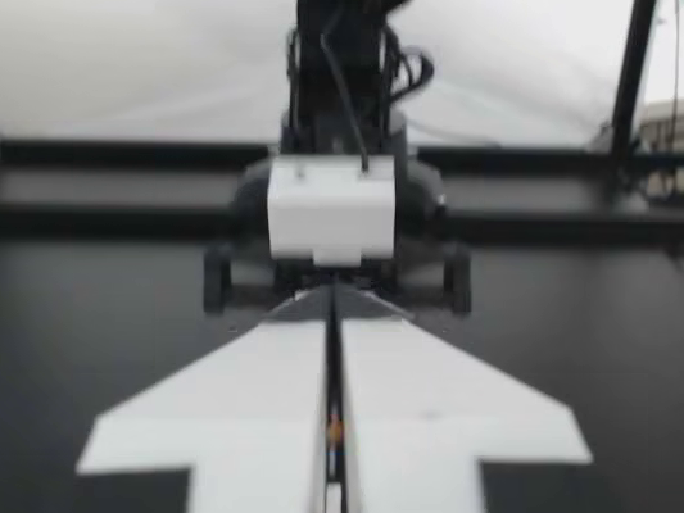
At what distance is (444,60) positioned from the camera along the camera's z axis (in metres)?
0.93

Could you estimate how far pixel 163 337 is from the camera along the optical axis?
0.63 meters

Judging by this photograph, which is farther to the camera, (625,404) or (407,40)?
(407,40)

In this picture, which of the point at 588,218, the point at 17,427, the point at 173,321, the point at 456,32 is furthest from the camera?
the point at 456,32

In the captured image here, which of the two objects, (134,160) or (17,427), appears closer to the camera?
(17,427)

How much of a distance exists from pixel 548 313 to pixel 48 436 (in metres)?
0.39

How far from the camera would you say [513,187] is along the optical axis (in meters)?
0.86

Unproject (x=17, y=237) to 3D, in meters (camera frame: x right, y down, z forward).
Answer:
(-0.301, -0.017, 0.761)

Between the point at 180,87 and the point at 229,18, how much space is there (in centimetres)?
10.0

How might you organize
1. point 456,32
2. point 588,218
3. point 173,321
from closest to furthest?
point 173,321
point 588,218
point 456,32

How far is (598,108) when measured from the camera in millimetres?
945

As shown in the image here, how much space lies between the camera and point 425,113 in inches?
37.71

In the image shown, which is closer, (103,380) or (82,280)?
(103,380)

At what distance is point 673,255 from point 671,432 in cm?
24.1

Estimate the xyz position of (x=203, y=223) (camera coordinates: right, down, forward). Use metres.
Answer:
(-0.130, -0.031, 0.772)

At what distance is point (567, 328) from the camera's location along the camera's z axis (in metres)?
0.64

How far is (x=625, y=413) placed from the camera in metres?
0.56

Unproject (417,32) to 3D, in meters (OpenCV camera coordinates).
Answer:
(0.084, -0.248, 0.909)

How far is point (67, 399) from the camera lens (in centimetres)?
57.1

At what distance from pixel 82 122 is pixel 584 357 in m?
0.65

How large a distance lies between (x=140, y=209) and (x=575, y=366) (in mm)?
419

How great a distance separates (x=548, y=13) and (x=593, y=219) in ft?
0.88

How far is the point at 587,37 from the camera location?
90.8cm
